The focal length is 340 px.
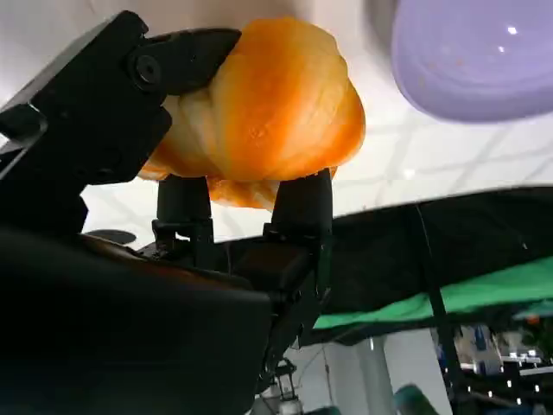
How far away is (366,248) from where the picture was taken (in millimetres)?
729

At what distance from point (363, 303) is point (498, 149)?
1.619 feet

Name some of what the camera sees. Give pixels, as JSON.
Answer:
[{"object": "orange-striped bread", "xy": [269, 113]}]

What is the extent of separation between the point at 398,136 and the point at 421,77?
3.34 inches

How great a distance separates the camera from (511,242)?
0.731 m

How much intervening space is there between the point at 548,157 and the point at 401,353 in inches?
46.69

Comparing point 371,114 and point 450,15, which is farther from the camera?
point 371,114

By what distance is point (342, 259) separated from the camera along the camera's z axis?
73.4cm

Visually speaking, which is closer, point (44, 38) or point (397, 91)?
point (44, 38)

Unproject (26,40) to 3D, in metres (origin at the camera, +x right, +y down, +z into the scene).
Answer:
(-0.115, -0.078, 0.154)

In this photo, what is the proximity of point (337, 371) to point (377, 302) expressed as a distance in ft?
2.428

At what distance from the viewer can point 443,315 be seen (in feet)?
1.950

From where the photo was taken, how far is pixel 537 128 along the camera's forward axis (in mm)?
277

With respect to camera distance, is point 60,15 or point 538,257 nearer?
point 60,15

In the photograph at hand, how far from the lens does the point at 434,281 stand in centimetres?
63.5

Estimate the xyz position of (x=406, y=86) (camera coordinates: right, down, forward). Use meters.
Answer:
(0.065, -0.062, 0.169)

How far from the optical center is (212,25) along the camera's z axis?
0.512ft

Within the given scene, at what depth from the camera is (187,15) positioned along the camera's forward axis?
0.150 m
